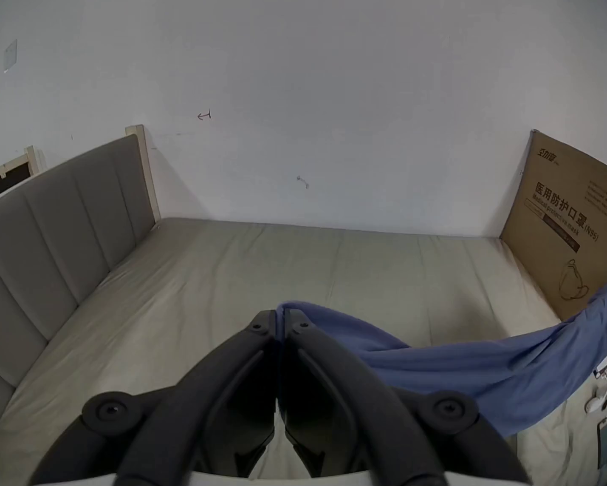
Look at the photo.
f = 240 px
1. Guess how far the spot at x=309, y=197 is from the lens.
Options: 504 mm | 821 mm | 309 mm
821 mm
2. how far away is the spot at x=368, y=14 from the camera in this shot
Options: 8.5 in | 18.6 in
18.6 in
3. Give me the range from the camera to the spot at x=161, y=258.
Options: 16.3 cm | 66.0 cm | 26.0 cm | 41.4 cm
66.0 cm
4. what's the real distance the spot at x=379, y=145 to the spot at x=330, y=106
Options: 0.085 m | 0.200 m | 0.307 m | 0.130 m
0.200 m
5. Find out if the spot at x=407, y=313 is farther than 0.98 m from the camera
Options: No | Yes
No
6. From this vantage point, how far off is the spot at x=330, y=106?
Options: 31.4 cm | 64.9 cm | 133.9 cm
64.9 cm
